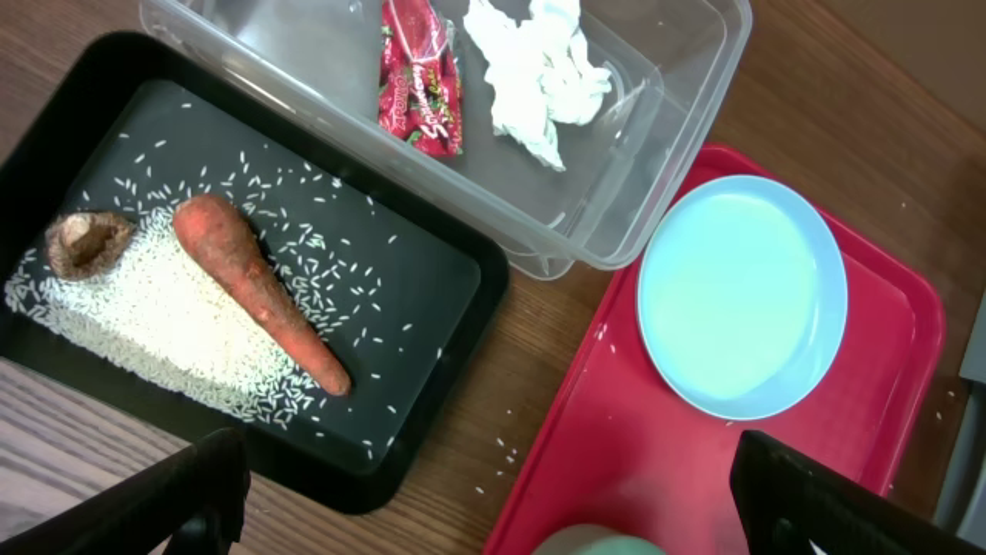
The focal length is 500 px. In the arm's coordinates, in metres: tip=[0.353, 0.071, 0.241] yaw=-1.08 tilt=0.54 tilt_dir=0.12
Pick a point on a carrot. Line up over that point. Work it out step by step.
Carrot: at (213, 232)
Going straight down, the gripper lands at: (412, 345)
Error right in the picture: about -0.115 m
Error up in the picture: about 0.067 m
Picture right, in the arm's axes = (cos(yaw), sin(yaw)) = (cos(-1.08), sin(-1.08)) = (0.471, -0.882)
Picture up, in the arm's axes = (-sin(yaw), cos(yaw)) = (0.882, 0.471)
Move = error right * picture right + error up * picture up = -0.115 * (0.471, -0.882) + 0.067 * (0.882, 0.471) = (0.005, 0.133) m
Goal = tip + move = (0.353, 0.071) + (0.005, 0.133) = (0.358, 0.204) m
Distance to move = sqrt(0.005^2 + 0.133^2) = 0.133 m
Lined up before moving (within 0.02 m)? 0.133 >= 0.02, so no
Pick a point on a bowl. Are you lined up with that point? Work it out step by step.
Bowl: at (741, 287)
Going straight down, the gripper lands at: (412, 345)
Error right in the picture: about 0.256 m
Error up in the picture: about 0.044 m
Picture right, in the arm's axes = (cos(yaw), sin(yaw)) = (cos(-1.08), sin(-1.08)) = (0.471, -0.882)
Picture up, in the arm's axes = (-sin(yaw), cos(yaw)) = (0.882, 0.471)
Move = error right * picture right + error up * picture up = 0.256 * (0.471, -0.882) + 0.044 * (0.882, 0.471) = (0.159, -0.205) m
Goal = tip + move = (0.353, 0.071) + (0.159, -0.205) = (0.512, -0.134) m
Distance to move = sqrt(0.159^2 + (-0.205)^2) = 0.259 m
Lined up (within 0.02 m)? 0.259 >= 0.02, so no
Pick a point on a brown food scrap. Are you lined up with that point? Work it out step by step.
Brown food scrap: at (87, 238)
Going straight down, the gripper lands at: (412, 345)
Error right in the picture: about -0.183 m
Error up in the picture: about 0.061 m
Picture right, in the arm's axes = (cos(yaw), sin(yaw)) = (cos(-1.08), sin(-1.08)) = (0.471, -0.882)
Picture up, in the arm's axes = (-sin(yaw), cos(yaw)) = (0.882, 0.471)
Move = error right * picture right + error up * picture up = -0.183 * (0.471, -0.882) + 0.061 * (0.882, 0.471) = (-0.032, 0.190) m
Goal = tip + move = (0.353, 0.071) + (-0.032, 0.190) = (0.321, 0.261) m
Distance to move = sqrt((-0.032)^2 + 0.190^2) = 0.193 m
Lined up (within 0.02 m)? 0.193 >= 0.02, so no
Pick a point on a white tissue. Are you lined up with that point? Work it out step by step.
White tissue: at (543, 76)
Going straight down, the gripper lands at: (412, 345)
Error right in the picture: about 0.081 m
Error up in the picture: about 0.180 m
Picture right, in the arm's axes = (cos(yaw), sin(yaw)) = (cos(-1.08), sin(-1.08)) = (0.471, -0.882)
Picture up, in the arm's axes = (-sin(yaw), cos(yaw)) = (0.882, 0.471)
Move = error right * picture right + error up * picture up = 0.081 * (0.471, -0.882) + 0.180 * (0.882, 0.471) = (0.197, 0.013) m
Goal = tip + move = (0.353, 0.071) + (0.197, 0.013) = (0.550, 0.084) m
Distance to move = sqrt(0.197^2 + 0.013^2) = 0.197 m
Lined up (within 0.02 m)? 0.197 >= 0.02, so no
